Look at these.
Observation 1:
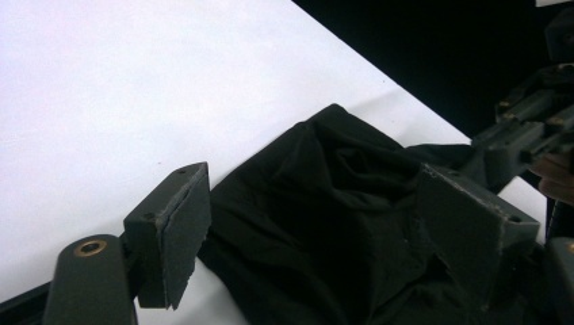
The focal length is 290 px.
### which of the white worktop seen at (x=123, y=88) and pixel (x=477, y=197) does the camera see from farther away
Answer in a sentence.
That would be the white worktop seen at (x=123, y=88).

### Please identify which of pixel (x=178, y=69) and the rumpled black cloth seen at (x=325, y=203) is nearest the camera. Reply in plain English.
The rumpled black cloth seen at (x=325, y=203), by the look of it.

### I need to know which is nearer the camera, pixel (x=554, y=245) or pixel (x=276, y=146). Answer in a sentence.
The closer one is pixel (x=554, y=245).

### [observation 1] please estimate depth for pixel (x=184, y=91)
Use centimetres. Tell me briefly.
22.8 centimetres or so.

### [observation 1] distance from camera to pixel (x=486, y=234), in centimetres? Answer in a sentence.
It's 7.1 centimetres away.

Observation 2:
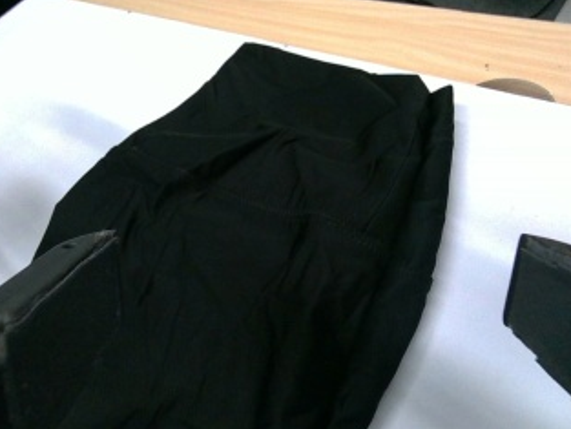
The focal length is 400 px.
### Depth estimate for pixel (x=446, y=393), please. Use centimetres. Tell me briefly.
Somewhere near 14.1 centimetres.

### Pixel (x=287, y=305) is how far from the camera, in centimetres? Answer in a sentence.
It's roughly 15.1 centimetres from the lens.

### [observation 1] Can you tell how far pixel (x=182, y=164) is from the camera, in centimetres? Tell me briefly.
About 18.0 centimetres.

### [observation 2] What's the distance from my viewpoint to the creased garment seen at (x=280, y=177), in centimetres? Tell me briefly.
About 19.2 centimetres from the camera.

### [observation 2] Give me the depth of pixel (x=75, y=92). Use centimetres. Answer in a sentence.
The camera is 32.7 centimetres from pixel (x=75, y=92).

